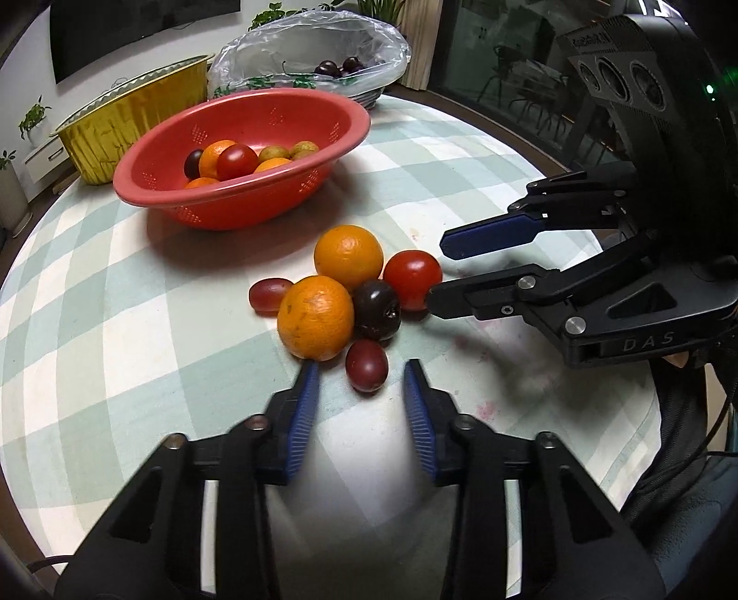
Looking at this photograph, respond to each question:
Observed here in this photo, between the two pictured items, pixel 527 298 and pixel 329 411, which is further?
pixel 329 411

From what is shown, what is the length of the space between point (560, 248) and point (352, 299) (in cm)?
20.1

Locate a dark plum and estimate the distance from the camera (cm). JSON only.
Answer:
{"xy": [376, 310], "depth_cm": 12.6}

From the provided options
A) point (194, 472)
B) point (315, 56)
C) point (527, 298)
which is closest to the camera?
point (194, 472)

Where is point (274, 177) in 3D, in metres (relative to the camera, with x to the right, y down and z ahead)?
(-0.041, -0.056, 0.124)

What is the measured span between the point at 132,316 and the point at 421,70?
269.7 centimetres

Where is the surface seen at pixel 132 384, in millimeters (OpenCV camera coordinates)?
(-123, 48, 112)

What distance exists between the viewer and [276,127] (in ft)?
0.785

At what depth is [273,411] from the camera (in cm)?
8.8

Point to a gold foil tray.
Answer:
(134, 116)

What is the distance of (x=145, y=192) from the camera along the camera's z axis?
0.117 metres

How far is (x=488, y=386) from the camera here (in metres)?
0.132

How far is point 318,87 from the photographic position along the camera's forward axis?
0.806 feet

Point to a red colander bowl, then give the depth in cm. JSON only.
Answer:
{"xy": [258, 206], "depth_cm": 15.3}

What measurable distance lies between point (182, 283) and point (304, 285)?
91mm

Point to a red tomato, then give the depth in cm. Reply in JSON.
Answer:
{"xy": [412, 278], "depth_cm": 13.4}

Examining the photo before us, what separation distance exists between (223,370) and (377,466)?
8.6cm

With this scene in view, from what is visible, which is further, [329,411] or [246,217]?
[246,217]

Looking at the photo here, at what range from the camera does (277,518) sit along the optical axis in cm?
8.9

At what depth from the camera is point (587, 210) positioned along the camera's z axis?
0.358 ft

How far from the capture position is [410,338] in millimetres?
145
